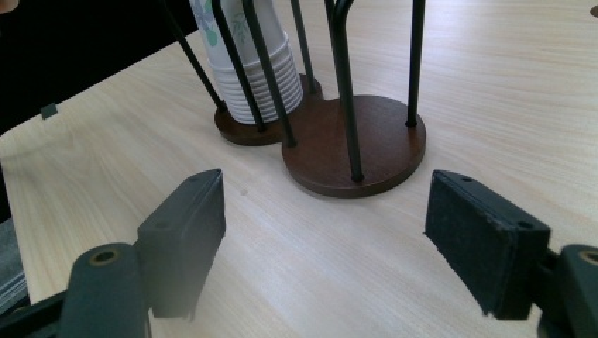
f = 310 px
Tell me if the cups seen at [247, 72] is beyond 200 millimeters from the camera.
yes
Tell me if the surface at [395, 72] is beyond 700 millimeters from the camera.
no
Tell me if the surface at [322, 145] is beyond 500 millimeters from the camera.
no
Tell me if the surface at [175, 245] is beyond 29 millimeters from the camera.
yes
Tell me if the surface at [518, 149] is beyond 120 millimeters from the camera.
yes
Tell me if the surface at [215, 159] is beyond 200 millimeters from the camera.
yes
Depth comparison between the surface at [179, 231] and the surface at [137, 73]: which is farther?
the surface at [137, 73]
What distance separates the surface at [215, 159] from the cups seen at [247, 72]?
81 millimeters
